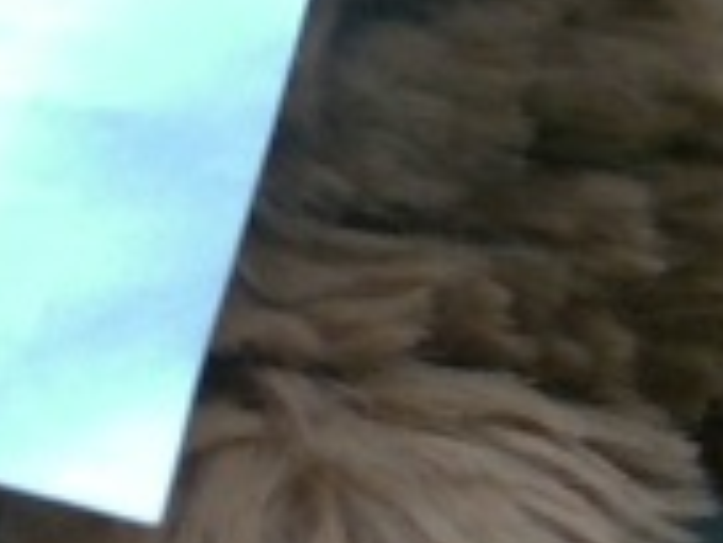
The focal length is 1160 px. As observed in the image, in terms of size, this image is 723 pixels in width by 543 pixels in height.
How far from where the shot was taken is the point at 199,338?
0.219ft

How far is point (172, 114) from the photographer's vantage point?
8.0 centimetres

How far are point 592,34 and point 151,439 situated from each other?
3.7 cm

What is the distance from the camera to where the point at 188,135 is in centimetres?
7.6

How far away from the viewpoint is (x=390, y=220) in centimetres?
7.9

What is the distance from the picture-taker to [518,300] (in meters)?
0.080

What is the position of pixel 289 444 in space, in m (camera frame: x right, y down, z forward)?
(-0.004, 0.011, 0.070)

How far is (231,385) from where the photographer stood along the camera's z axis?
7.2cm

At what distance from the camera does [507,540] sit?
7.0 centimetres

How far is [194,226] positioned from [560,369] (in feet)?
0.090

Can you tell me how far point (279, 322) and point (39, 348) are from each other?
1.6cm

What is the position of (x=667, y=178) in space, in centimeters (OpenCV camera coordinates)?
(1.9, -0.6, 8.0)

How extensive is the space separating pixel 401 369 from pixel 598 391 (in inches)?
0.58

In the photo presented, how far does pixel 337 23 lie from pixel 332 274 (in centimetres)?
1.6

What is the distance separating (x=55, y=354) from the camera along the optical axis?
6.4 cm

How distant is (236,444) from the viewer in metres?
0.070

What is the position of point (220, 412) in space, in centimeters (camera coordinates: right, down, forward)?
(-0.9, 0.9, 7.0)
